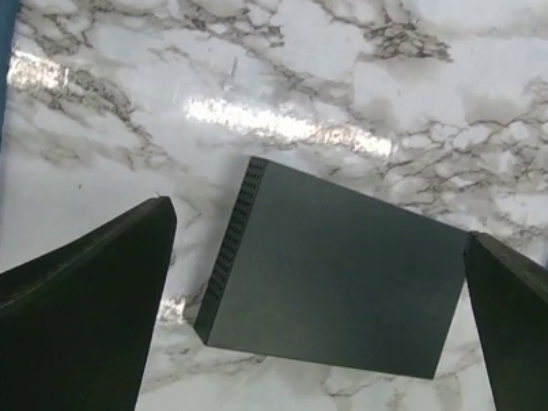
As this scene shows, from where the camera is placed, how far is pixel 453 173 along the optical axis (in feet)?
1.160

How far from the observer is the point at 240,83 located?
0.944 feet

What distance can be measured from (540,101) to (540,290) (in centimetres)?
33.7

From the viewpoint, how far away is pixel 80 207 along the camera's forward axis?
0.267 m

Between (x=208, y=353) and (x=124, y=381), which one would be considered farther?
(x=208, y=353)

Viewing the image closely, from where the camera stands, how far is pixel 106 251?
0.110m

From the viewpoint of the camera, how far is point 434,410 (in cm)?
37.9

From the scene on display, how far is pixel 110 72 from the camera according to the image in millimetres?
263

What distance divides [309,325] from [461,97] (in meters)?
0.183

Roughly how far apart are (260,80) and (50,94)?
103 mm

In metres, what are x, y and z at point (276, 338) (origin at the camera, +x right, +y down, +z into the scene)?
(0.002, 0.071, 0.293)

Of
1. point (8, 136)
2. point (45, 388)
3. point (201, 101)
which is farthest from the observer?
point (201, 101)

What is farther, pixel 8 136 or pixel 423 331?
pixel 423 331

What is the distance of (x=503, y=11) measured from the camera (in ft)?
1.153

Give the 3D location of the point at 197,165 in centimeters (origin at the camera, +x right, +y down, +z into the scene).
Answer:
(-3.9, -2.1, 28.6)

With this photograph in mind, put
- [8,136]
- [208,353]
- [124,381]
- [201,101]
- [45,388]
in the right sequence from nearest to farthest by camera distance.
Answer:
[45,388] → [124,381] → [8,136] → [201,101] → [208,353]

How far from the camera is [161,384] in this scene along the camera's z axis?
0.297 meters

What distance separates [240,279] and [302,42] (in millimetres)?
135

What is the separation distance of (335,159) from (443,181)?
3.41 inches

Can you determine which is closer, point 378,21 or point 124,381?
point 124,381

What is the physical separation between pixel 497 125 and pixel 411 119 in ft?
0.252

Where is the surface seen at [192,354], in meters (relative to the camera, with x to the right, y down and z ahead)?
(-0.043, 0.081, 0.301)

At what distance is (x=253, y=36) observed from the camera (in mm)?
286
